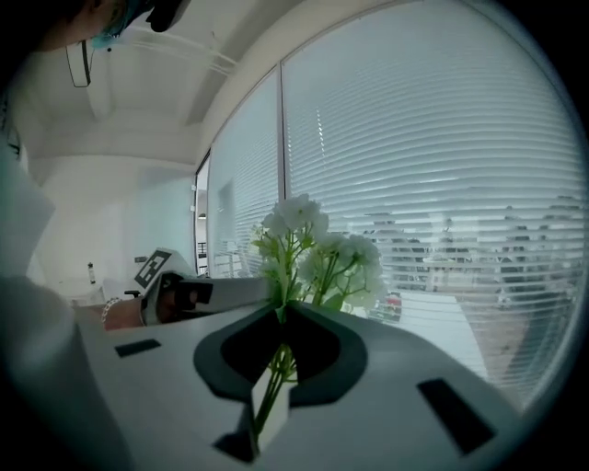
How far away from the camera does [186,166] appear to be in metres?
1.772

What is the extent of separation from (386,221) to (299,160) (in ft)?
1.199

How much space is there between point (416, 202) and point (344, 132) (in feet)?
0.967

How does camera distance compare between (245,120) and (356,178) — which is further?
(245,120)

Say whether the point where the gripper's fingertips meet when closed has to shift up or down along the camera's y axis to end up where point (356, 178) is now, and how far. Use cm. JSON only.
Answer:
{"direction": "up", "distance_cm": 20.9}

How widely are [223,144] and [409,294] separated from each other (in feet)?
4.979

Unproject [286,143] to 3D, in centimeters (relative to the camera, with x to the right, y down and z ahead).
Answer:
(-3.2, -37.3, 52.3)

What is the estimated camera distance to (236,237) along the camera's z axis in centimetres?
82.9

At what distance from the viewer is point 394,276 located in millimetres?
301

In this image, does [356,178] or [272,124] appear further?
[272,124]

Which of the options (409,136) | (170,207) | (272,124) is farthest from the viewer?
(170,207)

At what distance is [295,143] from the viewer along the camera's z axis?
19.49 inches

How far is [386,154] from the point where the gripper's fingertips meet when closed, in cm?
40.8

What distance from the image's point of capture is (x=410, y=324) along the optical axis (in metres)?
0.262

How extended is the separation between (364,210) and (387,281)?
198mm

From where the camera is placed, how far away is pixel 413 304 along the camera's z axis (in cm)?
26.4

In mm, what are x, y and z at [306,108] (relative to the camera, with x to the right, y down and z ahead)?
(50, -507, 450)

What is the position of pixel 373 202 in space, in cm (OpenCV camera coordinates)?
(20.7, -8.0, 33.3)

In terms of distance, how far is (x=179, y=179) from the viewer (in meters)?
1.716

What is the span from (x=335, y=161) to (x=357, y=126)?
130mm

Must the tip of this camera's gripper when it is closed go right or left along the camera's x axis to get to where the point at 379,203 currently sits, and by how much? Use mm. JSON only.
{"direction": "right", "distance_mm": 226}

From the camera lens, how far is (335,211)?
0.406 m

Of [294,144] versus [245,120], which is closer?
[294,144]

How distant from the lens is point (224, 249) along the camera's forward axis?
0.991 m

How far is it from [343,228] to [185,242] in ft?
7.464

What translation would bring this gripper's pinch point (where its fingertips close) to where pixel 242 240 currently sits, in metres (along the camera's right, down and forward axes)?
(-0.296, -0.009, 0.677)

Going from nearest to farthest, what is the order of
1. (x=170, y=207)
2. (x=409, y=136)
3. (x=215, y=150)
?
(x=409, y=136), (x=215, y=150), (x=170, y=207)
